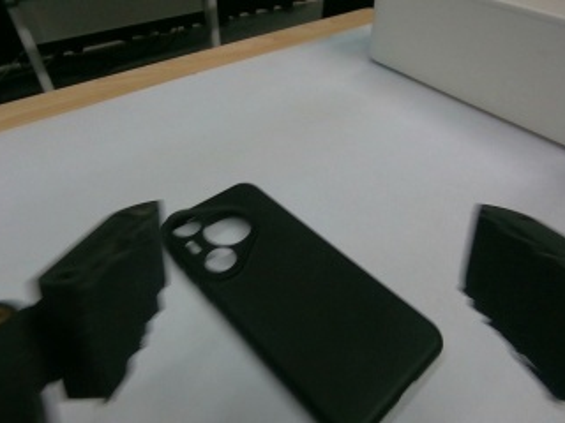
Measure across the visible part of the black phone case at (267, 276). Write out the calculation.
Actual span ≈ 15.9 cm
Opposite edges: (190, 208), (401, 395)
Span in pixels = √((401 - 190)² + (395 - 208)²) = 282 px
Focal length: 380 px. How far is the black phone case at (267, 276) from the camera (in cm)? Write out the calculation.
Depth = focal length × actual span / span in pixels = 380 × 15.9 / 282 = 21.4 cm
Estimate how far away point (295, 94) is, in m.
0.385
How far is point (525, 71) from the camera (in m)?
0.317
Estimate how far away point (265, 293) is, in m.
0.206
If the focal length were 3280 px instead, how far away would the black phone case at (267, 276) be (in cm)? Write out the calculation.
Depth = focal length × actual span / span in pixels = 3280 × 15.9 / 282 = 184.9 cm
